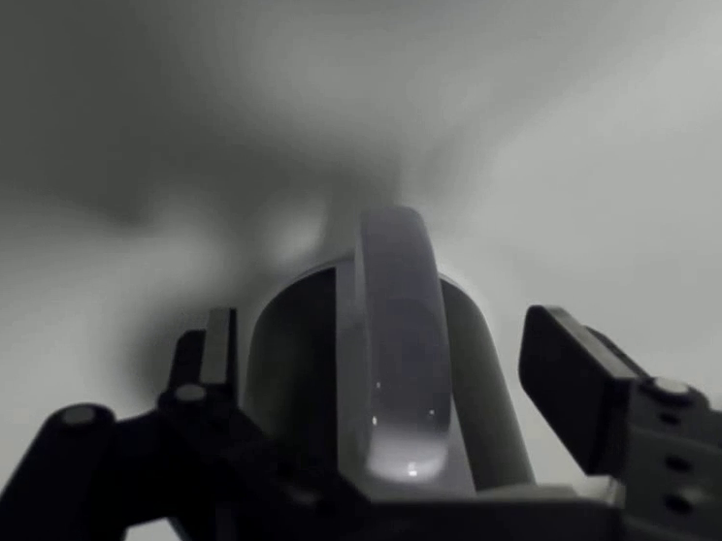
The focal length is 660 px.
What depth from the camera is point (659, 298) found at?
0.792 ft

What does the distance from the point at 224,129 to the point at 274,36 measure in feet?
0.101

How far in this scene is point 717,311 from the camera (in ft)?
0.809

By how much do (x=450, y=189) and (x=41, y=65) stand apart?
12.5cm

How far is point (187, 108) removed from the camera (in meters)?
0.185

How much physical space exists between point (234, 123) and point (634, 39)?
0.350 feet

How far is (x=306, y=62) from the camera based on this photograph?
180 mm

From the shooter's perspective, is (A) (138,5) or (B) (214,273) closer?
(A) (138,5)

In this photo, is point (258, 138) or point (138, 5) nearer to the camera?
point (138, 5)

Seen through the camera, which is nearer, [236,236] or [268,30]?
[268,30]

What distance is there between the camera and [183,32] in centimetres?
17.2

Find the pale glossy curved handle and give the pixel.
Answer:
(403, 329)

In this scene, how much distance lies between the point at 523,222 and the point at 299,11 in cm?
9.6

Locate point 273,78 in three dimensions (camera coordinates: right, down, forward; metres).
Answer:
(-0.024, -0.054, 0.182)

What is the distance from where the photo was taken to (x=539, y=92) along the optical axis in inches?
7.48

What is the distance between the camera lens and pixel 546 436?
0.292 metres

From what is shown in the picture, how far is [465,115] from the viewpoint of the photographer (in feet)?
0.633

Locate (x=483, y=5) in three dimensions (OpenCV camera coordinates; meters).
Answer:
(0.030, -0.067, 0.174)
